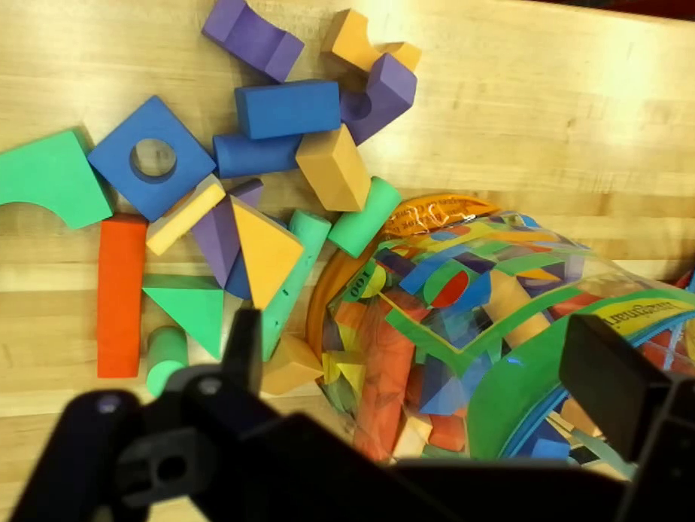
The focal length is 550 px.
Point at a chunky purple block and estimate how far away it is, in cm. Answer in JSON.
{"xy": [371, 108], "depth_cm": 46.5}
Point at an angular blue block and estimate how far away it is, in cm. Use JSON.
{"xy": [151, 193], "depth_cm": 46.5}
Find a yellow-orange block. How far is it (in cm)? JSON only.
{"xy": [329, 157], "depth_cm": 45.6}
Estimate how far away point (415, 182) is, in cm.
56.5
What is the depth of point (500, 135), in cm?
57.1
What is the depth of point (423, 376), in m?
0.490
